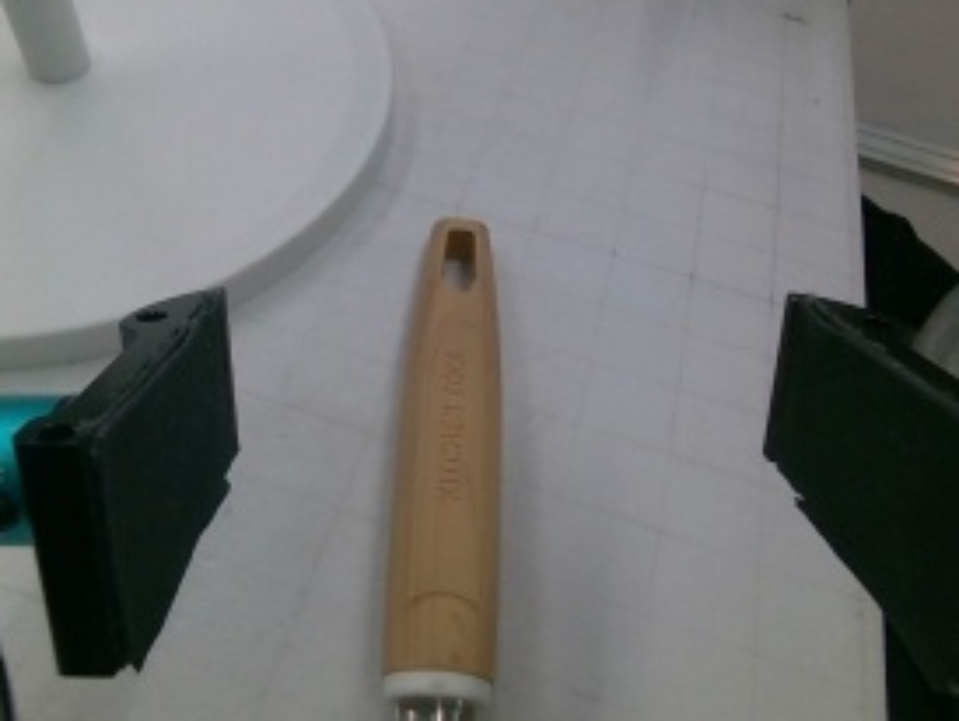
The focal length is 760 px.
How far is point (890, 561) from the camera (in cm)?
8.1
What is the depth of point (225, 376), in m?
0.102
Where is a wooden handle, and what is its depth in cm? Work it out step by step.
Location: (446, 526)
Opposite edges: (402, 448), (500, 452)
Size in pixels = √((500 − 402)² + (452 − 448)²) = 98 px
True size ≈ 2.1 cm
Distance = focal length × true size / size in pixels = 760 × 2.1 / 98 = 16.3 cm
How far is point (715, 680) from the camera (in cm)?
15.6
